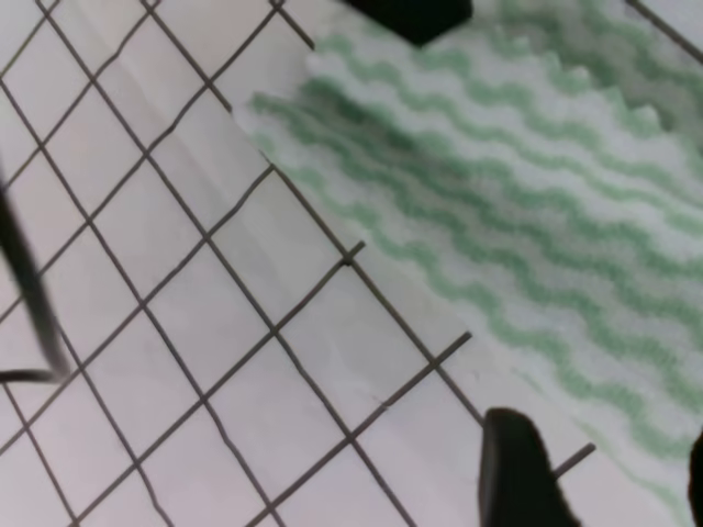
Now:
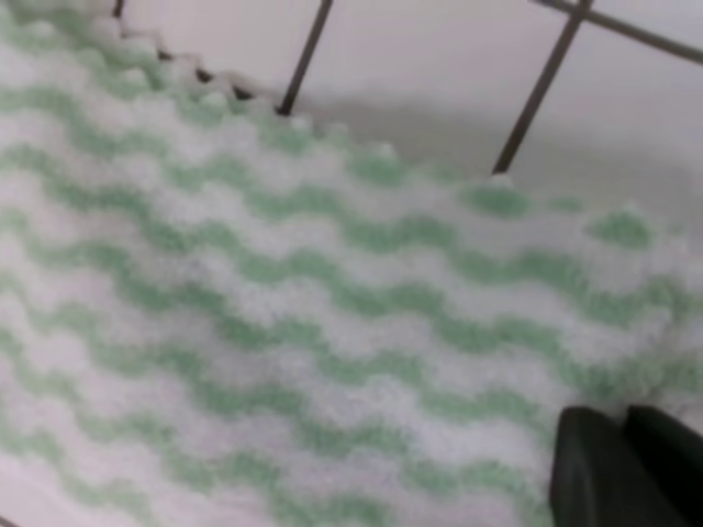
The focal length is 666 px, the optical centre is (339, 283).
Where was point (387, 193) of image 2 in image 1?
out of view
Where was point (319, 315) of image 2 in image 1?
out of view
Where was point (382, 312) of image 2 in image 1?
out of view
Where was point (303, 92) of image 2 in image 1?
out of view
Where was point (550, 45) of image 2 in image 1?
out of view
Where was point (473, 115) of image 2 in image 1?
out of view
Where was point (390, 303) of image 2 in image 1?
out of view
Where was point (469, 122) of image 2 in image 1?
out of view
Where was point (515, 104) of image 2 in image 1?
out of view
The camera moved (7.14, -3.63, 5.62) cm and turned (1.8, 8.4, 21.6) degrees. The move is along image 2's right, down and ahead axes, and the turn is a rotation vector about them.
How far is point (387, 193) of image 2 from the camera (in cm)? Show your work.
Same point in image 1: out of view, so can't triangulate
Depth ≈ 14.5 cm
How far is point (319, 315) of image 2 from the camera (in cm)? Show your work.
Same point in image 1: out of view, so can't triangulate
Depth ≈ 14.6 cm
